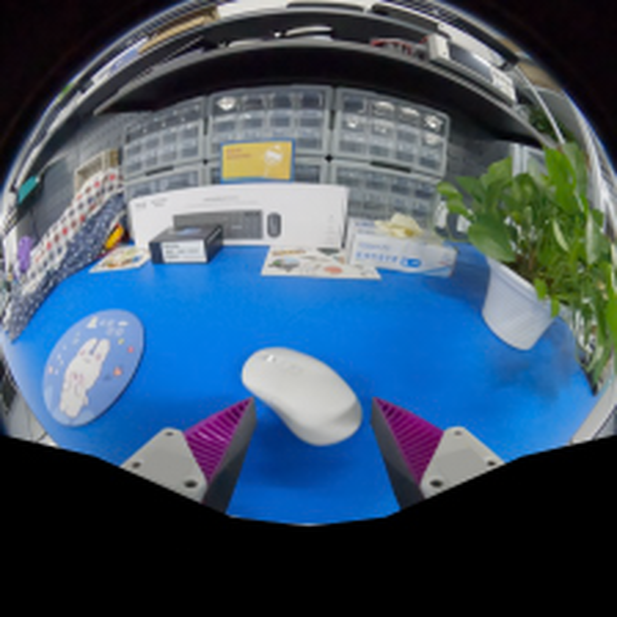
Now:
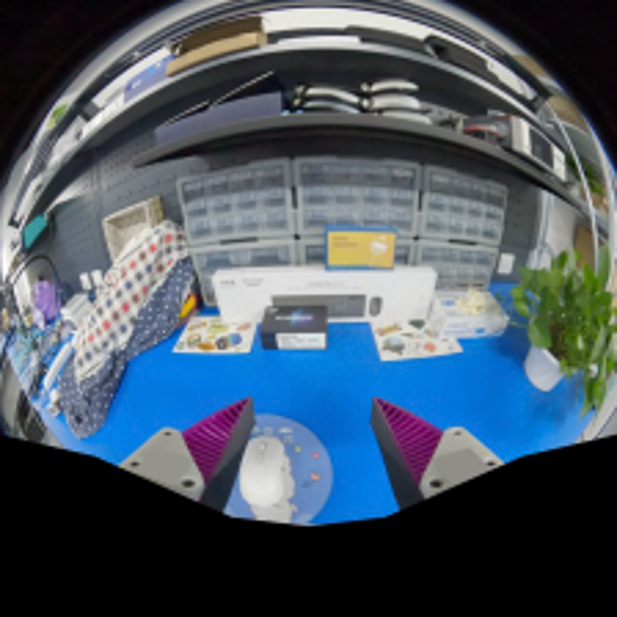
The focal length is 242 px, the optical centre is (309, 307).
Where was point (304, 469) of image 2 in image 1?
[114, 360]
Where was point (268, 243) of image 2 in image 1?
[181, 170]
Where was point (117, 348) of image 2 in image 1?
[52, 268]
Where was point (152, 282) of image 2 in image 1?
[89, 212]
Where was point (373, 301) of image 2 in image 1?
[271, 219]
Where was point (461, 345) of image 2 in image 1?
[381, 274]
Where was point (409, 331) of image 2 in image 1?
[312, 255]
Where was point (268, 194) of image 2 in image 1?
[186, 126]
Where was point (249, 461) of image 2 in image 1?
[82, 345]
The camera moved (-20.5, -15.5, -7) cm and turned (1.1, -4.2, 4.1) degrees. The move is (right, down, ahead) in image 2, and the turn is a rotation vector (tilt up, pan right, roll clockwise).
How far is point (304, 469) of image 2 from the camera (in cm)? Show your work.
Match in image 1: (114, 360)
Lens distortion: too large to triangulate
Depth ~ 29.6 cm
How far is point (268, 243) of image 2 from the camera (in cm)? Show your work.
Match in image 1: (181, 170)
Lens distortion: too large to triangulate
Depth ~ 55.4 cm
